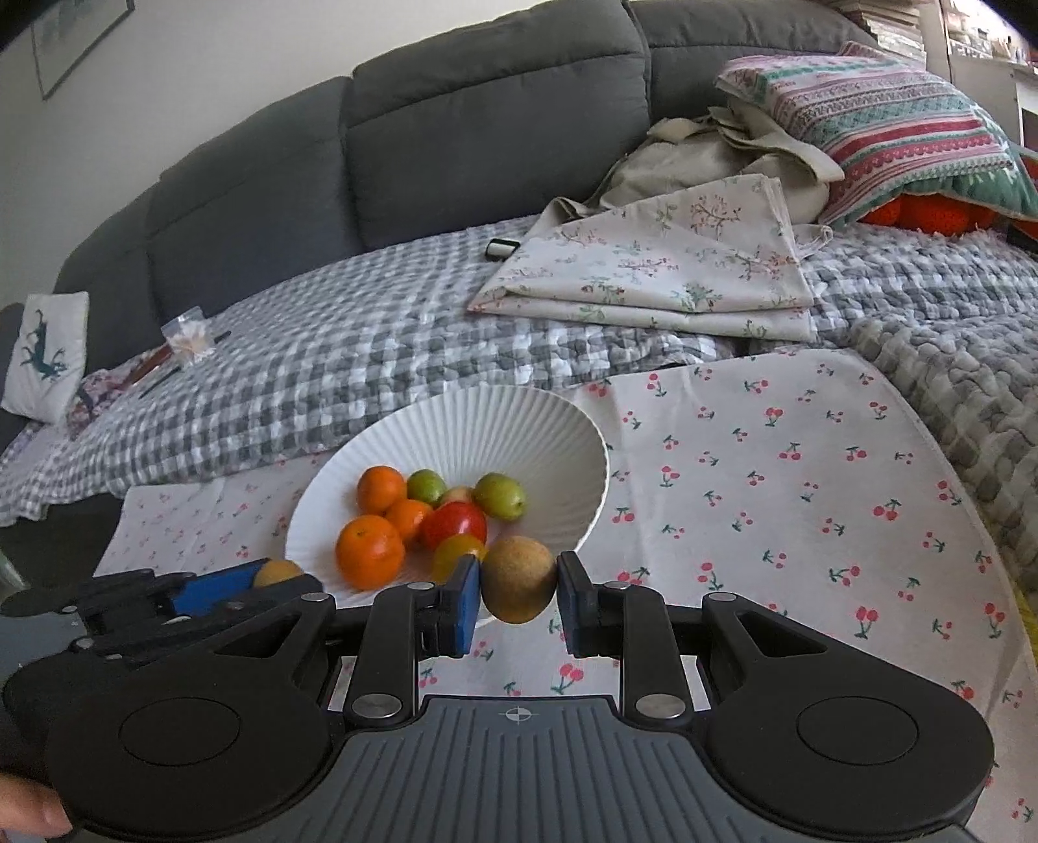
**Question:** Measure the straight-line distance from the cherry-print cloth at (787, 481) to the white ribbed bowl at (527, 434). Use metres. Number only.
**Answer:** 0.177

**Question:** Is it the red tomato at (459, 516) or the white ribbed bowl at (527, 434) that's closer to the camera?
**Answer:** red tomato

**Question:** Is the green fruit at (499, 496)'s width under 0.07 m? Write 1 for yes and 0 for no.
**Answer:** 1

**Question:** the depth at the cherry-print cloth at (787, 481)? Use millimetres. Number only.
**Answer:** 266

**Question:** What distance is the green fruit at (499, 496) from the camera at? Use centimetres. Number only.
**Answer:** 29.1

